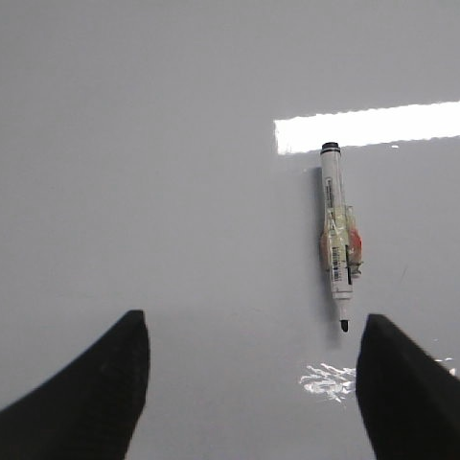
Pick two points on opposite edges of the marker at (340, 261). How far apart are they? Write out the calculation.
Real size ≈ 12.5 cm
Endpoints: (340, 152), (340, 324)
Apparent size = 324 - 152 = 172 px
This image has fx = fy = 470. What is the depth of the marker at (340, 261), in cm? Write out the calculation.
Depth = focal length * real size / apparent size = 470 * 12.5 / 172 = 34.2 cm
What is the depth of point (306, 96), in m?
0.388
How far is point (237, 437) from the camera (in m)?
0.321
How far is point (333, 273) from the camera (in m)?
0.329
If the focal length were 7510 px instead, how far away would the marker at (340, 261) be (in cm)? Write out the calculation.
Depth = focal length * real size / apparent size = 7510 * 12.5 / 172 = 545.8 cm
